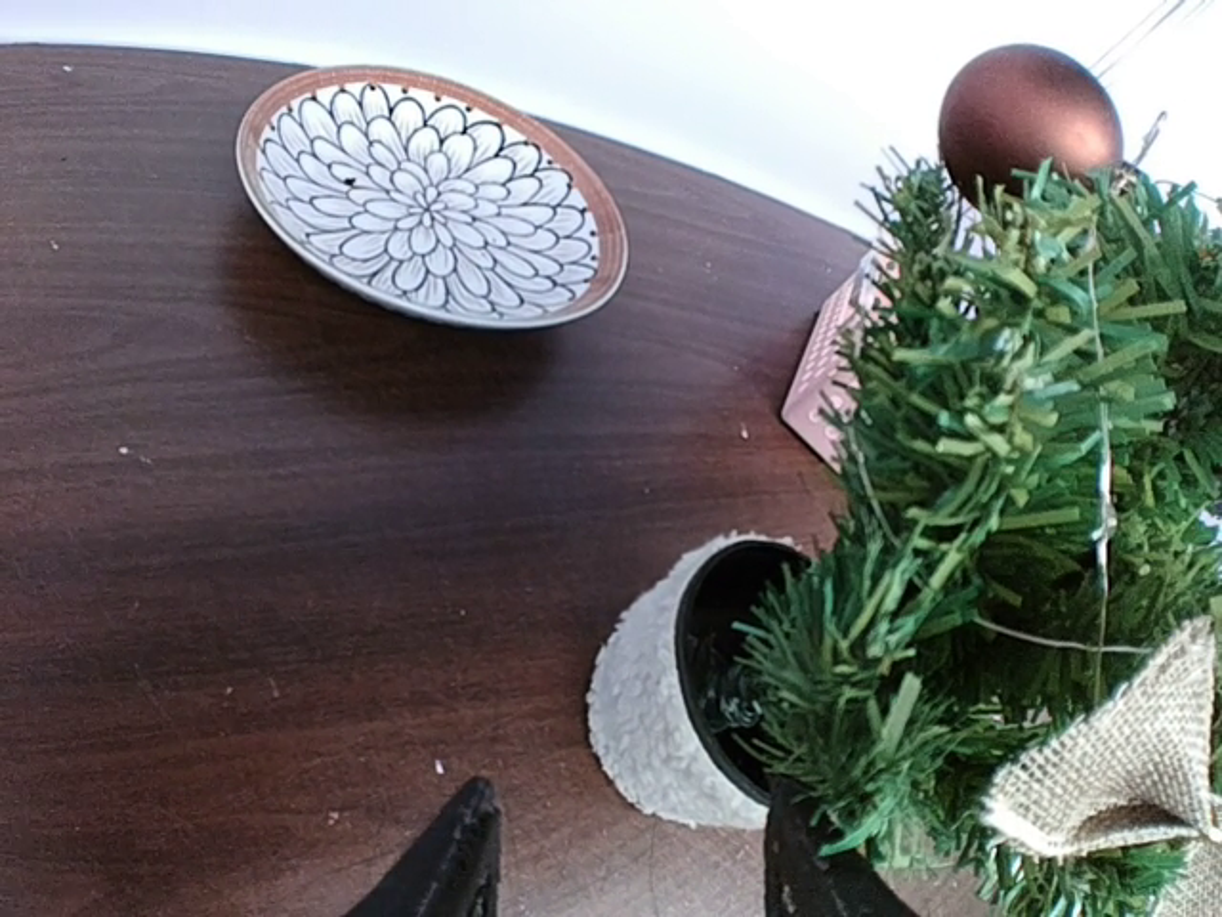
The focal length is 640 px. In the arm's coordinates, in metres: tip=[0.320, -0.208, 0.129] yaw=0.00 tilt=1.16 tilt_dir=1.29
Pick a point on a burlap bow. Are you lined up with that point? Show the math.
Burlap bow: at (1127, 765)
Where the gripper would land if it went straight down: (433, 841)
Offset right in the picture ≈ 0.036 m
Offset up in the picture ≈ -0.007 m, after correcting for the viewing angle (in raw pixels, the point is above the landing spot)
Picture right, in the arm's axes = (cos(yaw), sin(yaw)) = (cos(0.00), sin(0.00)) = (1.000, 0.000)
Picture up, in the arm's axes = (-sin(yaw), cos(yaw)) = (0.000, 1.000)
Move = offset right · picture right + offset up · picture up = 0.036 · (1.000, 0.000) + (-0.007) · (0.000, 1.000) = (0.036, -0.007) m
Goal = tip + move = (0.320, -0.208) + (0.036, -0.007) = (0.356, -0.215) m
Distance to move = √(0.036² + (-0.007)²) = 0.037 m
Lined up (within 0.02 m)? 0.037 ≥ 0.02, so no
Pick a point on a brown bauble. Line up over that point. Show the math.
Brown bauble: at (1028, 115)
Where the gripper would land if it went straight down: (433, 841)
Offset right in the picture ≈ 0.037 m
Offset up in the picture ≈ 0.115 m
Picture right, in the arm's axes = (cos(yaw), sin(yaw)) = (cos(0.00), sin(0.00)) = (1.000, 0.000)
Picture up, in the arm's axes = (-sin(yaw), cos(yaw)) = (0.000, 1.000)
Move = offset right · picture right + offset up · picture up = 0.037 · (1.000, 0.000) + 0.115 · (0.000, 1.000) = (0.037, 0.115) m
Goal = tip + move = (0.320, -0.208) + (0.037, 0.115) = (0.357, -0.093) m
Distance to move = √(0.037² + 0.115²) = 0.121 m
Lined up already (within 0.02 m)? 0.121 ≥ 0.02, so no
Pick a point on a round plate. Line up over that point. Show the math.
Round plate: at (432, 193)
Where the gripper would land if it went straight down: (433, 841)
Offset right in the picture ≈ -0.066 m
Offset up in the picture ≈ 0.291 m
Picture right, in the arm's axes = (cos(yaw), sin(yaw)) = (cos(0.00), sin(0.00)) = (1.000, 0.000)
Picture up, in the arm's axes = (-sin(yaw), cos(yaw)) = (0.000, 1.000)
Move = offset right · picture right + offset up · picture up = -0.066 · (1.000, 0.000) + 0.291 · (0.000, 1.000) = (-0.066, 0.291) m
Goal = tip + move = (0.320, -0.208) + (-0.066, 0.291) = (0.254, 0.083) m
Distance to move = √((-0.066)² + 0.291²) = 0.298 m
Lined up already (within 0.02 m)? 0.298 ≥ 0.02, so no
